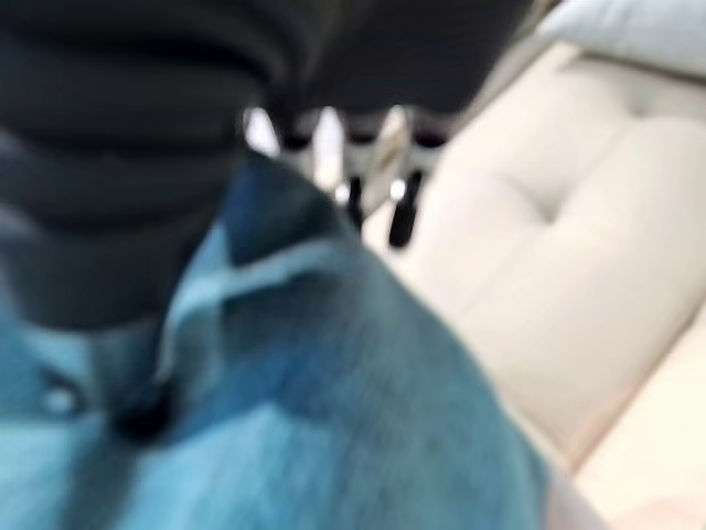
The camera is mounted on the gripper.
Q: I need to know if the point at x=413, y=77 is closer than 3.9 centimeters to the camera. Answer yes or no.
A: no
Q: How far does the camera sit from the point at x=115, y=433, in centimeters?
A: 7.2 centimeters
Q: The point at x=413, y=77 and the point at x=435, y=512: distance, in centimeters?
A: 8.9 centimeters
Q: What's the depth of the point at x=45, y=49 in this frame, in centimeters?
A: 3.7 centimeters
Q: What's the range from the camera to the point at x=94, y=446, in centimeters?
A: 6.9 centimeters
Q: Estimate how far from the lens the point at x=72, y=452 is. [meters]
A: 0.068 meters
